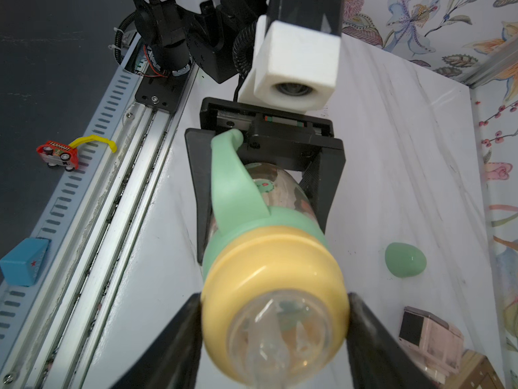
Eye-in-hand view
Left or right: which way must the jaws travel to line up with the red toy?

left

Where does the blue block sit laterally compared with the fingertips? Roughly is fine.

left 310 millimetres

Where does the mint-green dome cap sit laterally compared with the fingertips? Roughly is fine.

right 234 millimetres

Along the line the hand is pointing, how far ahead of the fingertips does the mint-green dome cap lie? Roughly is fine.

237 millimetres

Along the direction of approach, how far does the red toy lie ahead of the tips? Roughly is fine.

233 millimetres

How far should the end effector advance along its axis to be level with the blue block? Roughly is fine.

140 millimetres

